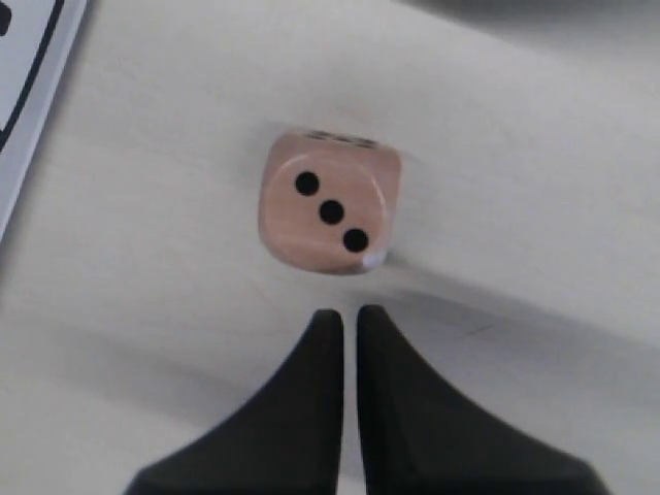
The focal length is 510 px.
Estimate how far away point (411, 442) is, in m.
0.06
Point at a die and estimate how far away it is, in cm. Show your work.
Position in the image: (328, 195)
Opposite edges: (261, 192), (394, 214)
Size in pixels = sqrt((394 - 261)^2 + (214 - 192)^2) = 135 px
Actual size ≈ 3.0 cm
Distance = focal length * actual size / size in pixels = 510 * 3.0 / 135 = 11.3 cm
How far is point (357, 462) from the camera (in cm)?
15.9
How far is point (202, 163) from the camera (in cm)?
14.0
